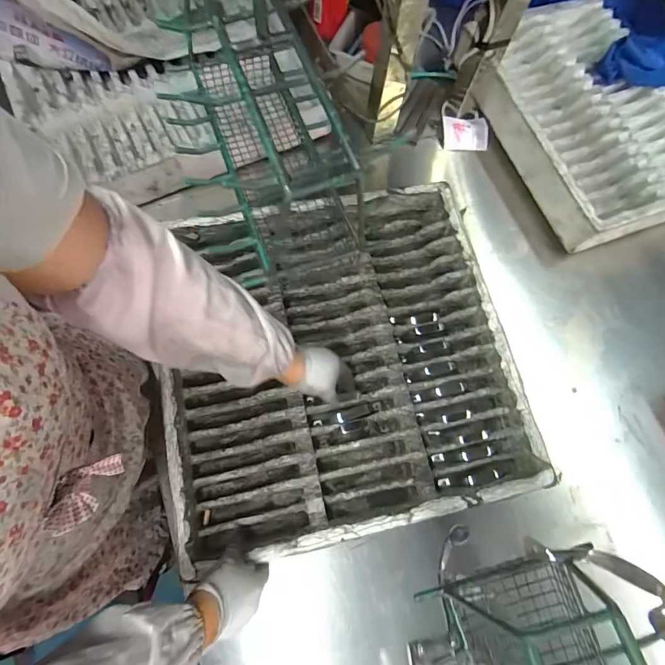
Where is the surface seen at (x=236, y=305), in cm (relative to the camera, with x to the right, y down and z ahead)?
(-10.4, -3.0, 42.8)

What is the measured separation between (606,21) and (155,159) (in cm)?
99.0

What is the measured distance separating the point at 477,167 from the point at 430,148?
0.108m

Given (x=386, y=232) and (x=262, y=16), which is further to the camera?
(x=386, y=232)

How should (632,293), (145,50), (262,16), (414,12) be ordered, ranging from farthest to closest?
(632,293) > (145,50) > (414,12) > (262,16)

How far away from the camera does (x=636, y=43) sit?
80.7 centimetres

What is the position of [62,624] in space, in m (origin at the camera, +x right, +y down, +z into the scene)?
(-0.315, 0.341, 0.462)

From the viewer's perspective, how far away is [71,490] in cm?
27.8

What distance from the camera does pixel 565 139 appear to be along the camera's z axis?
0.790 meters

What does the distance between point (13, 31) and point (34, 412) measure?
85.8 cm

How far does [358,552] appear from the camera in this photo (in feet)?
1.980

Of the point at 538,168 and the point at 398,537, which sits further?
the point at 538,168

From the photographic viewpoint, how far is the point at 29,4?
0.662 meters

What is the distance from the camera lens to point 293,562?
0.598 metres

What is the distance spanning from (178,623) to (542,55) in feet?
3.708

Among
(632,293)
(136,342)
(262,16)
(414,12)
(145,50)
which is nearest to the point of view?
(262,16)

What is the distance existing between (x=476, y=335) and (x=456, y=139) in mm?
462

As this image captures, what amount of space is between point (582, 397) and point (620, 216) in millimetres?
331

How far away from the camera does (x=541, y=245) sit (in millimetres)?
804

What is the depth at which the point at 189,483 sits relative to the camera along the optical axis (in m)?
0.554

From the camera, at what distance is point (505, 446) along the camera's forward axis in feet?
2.077

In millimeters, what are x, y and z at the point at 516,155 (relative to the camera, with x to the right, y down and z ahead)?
(369, -355, 791)

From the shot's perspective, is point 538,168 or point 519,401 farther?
point 538,168
